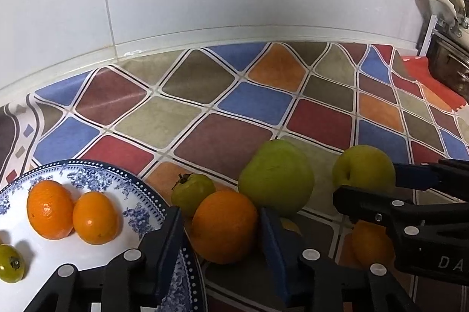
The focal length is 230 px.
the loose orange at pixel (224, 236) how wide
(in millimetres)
Around 35 mm.
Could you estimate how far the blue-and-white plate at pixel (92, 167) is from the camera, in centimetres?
Around 16.8 cm.
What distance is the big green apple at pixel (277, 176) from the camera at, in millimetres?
Around 128 mm.
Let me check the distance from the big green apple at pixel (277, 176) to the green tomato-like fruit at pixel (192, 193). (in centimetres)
Around 5.3 cm.
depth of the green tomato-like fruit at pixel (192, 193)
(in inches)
Around 5.6 in.
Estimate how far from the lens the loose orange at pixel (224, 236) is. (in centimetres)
Around 10.9 cm.
